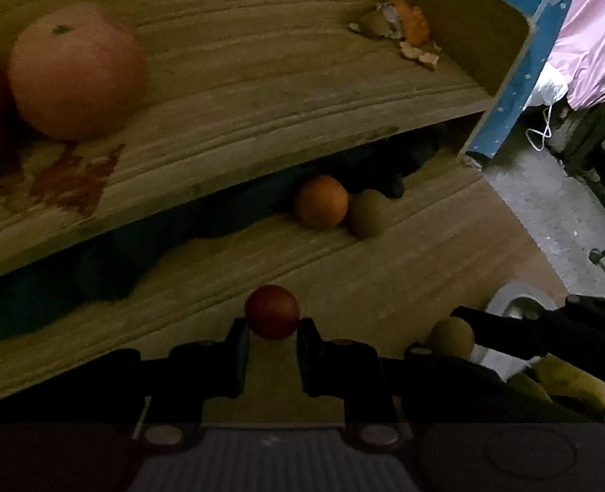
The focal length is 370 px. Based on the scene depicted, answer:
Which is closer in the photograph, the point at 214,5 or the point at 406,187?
the point at 214,5

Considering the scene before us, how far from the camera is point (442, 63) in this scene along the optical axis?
244 mm

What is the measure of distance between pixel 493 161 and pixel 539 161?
0.38m

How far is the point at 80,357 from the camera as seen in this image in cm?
16.4

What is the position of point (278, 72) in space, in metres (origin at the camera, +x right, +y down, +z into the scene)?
(-0.012, -0.100, 0.197)

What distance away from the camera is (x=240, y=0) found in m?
0.19

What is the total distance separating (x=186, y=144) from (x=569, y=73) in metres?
2.00

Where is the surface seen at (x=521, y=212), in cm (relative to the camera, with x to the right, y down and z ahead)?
(93.1, -13.7, 137.0)

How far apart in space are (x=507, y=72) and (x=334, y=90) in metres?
0.14

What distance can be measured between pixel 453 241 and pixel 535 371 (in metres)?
0.11

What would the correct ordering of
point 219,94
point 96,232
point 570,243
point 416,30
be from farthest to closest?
1. point 570,243
2. point 416,30
3. point 219,94
4. point 96,232

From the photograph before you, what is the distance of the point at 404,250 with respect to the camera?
0.24 metres

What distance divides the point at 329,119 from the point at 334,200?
48mm

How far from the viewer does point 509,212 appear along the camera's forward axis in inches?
10.93

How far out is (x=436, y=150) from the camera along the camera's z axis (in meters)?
0.27

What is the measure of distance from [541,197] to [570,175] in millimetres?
431

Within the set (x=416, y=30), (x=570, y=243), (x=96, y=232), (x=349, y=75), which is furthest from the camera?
(x=570, y=243)

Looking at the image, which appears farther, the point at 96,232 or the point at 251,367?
the point at 251,367

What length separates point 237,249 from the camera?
8.41 inches

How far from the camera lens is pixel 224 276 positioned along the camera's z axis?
204 mm

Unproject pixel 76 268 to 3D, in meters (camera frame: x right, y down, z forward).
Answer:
(-0.110, 0.011, 0.157)

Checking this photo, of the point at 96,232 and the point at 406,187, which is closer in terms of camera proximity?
the point at 96,232

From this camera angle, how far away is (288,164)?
0.18 metres
